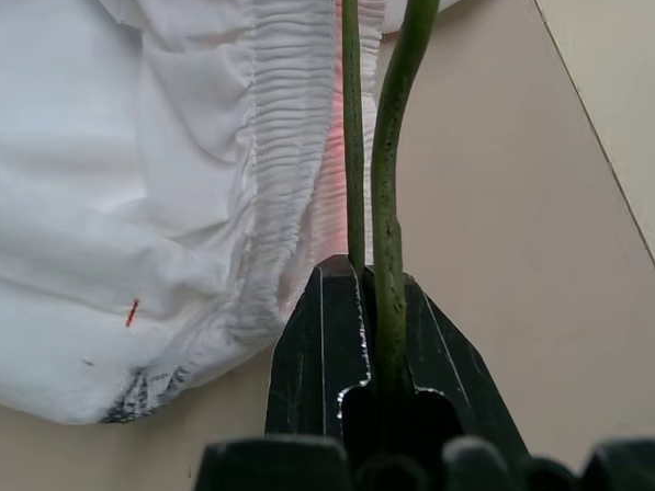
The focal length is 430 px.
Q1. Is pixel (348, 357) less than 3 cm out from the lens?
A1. No.

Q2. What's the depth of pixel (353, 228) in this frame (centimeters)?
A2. The camera is 8.4 cm from pixel (353, 228).

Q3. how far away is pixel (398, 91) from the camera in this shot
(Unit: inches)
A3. 2.4 in or so.

